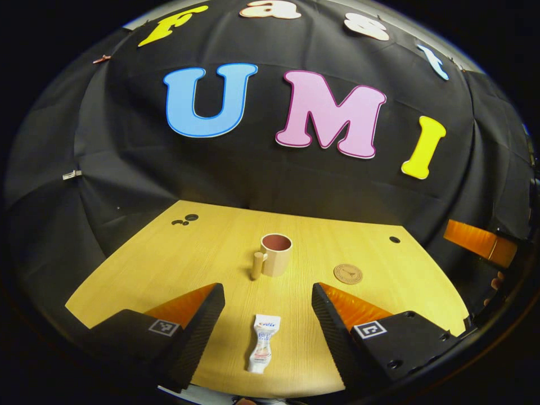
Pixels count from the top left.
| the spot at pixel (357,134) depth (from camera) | 20.0 inches |
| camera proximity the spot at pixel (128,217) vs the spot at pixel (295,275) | the spot at pixel (295,275) |
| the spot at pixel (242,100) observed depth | 18.7 inches |
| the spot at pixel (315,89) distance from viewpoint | 17.2 inches |
